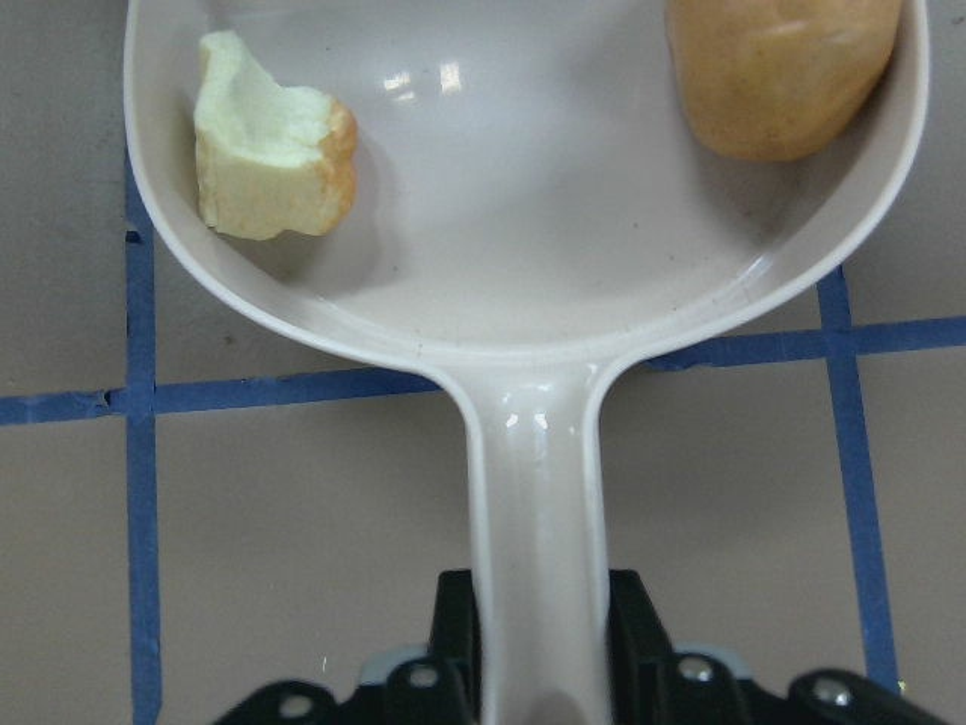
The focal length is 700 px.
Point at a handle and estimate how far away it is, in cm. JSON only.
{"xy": [532, 422], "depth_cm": 16.4}
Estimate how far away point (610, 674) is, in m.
0.143
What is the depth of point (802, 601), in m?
0.226
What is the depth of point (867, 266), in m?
0.237
